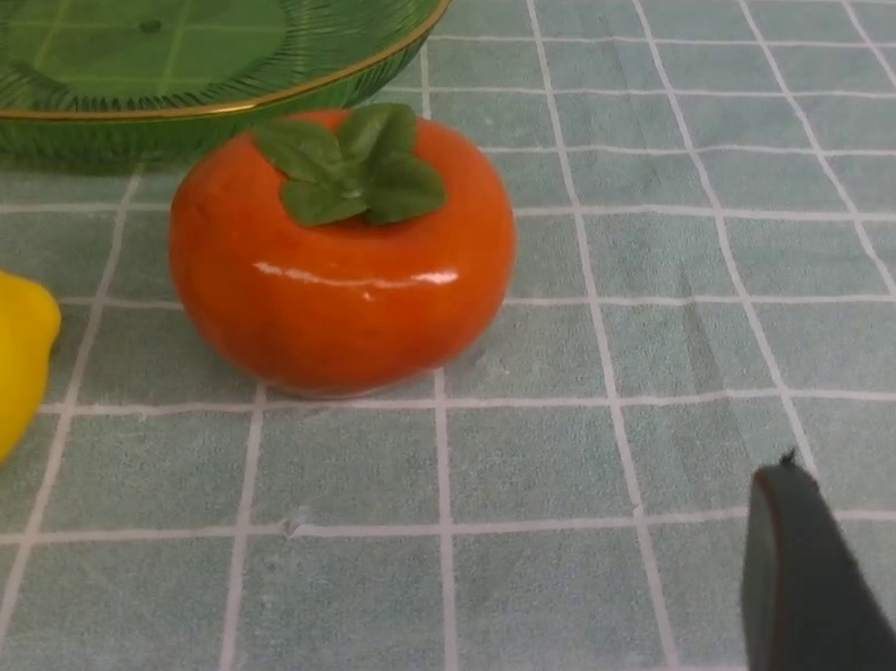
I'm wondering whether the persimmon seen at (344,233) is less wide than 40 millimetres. No
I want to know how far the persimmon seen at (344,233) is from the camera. Roughly 24.4 centimetres.
